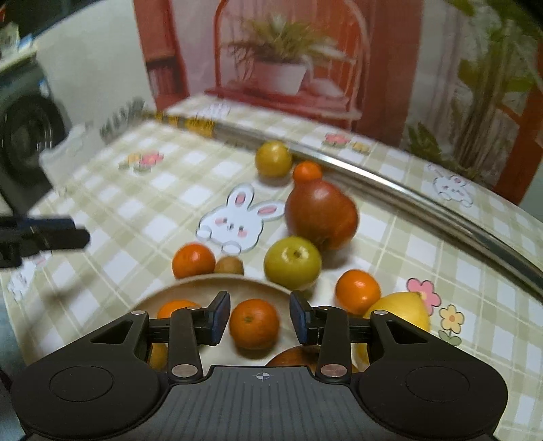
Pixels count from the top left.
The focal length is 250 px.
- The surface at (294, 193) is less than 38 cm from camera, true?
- Yes.
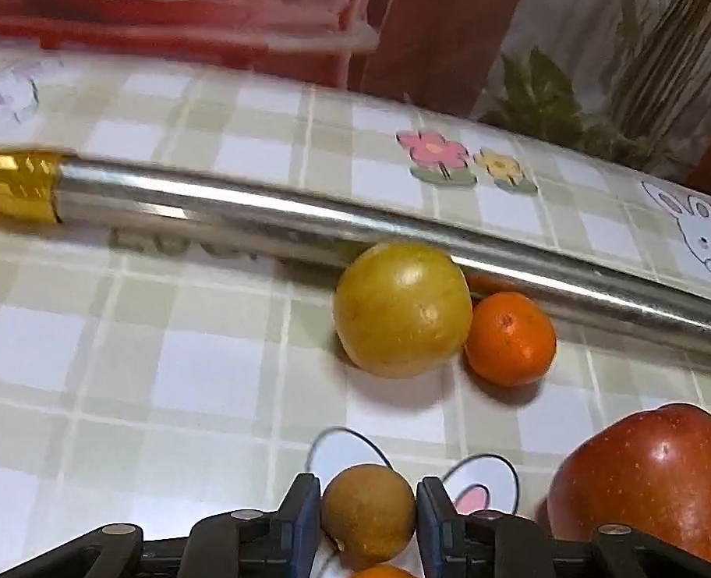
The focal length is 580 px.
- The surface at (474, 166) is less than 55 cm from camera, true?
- Yes.
